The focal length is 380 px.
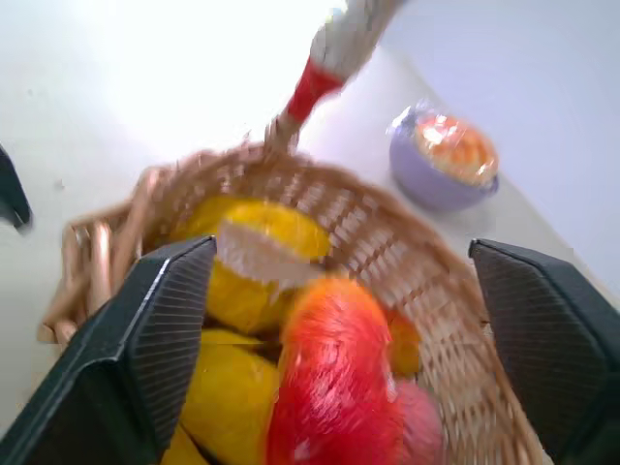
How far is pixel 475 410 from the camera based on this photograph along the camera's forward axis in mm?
200

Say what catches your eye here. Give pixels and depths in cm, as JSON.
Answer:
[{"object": "red-and-yellow mango", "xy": [329, 379], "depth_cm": 13.9}, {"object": "yellow banana", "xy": [243, 281], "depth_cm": 18.4}]

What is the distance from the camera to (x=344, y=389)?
0.14m

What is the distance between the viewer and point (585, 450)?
63 millimetres

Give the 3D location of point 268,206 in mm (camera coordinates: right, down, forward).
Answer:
(-19, -13, 202)

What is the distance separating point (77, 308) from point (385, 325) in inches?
4.92

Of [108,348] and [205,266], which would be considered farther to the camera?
[205,266]

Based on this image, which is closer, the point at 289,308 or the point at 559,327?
the point at 559,327

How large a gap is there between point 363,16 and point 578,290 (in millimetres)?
112

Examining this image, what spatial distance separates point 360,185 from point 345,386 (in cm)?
11.5

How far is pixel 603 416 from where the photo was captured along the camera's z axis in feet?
0.20

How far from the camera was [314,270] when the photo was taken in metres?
0.21

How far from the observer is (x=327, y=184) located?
0.714 feet

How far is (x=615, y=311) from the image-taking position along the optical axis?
0.206 feet

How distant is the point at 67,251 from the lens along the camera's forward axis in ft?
0.39

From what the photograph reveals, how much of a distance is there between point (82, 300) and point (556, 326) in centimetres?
12.1

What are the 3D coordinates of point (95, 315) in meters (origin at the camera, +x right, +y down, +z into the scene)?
(-0.035, 0.014, 0.064)

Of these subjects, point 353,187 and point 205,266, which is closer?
point 205,266
